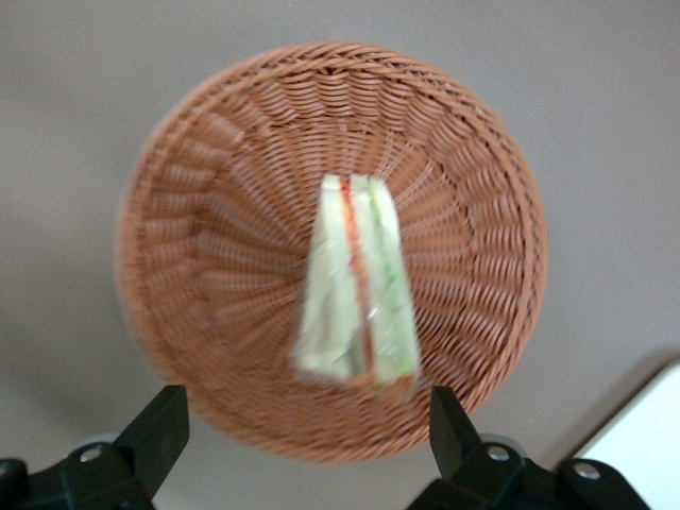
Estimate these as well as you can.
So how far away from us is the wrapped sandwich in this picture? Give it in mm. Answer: 222 millimeters
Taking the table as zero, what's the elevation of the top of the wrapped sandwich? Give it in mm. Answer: 131 millimeters
